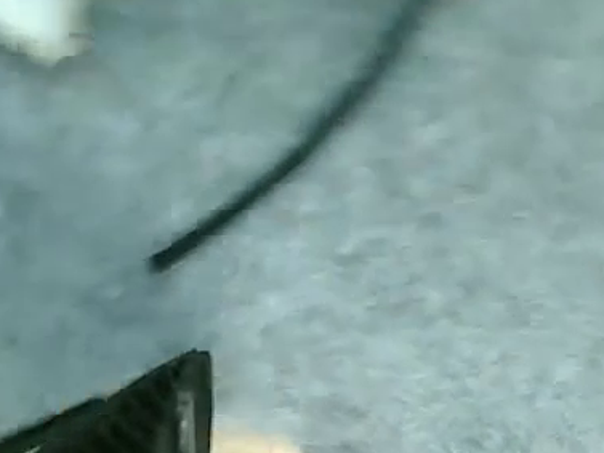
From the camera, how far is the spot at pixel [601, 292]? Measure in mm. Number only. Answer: 207
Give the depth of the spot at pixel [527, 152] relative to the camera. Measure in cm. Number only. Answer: 19.2
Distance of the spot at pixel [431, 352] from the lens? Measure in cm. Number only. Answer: 21.1
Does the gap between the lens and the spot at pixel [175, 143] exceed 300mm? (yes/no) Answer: no
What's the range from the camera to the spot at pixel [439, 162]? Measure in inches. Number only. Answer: 7.5
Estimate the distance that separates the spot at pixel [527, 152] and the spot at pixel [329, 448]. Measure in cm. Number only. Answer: 10.5
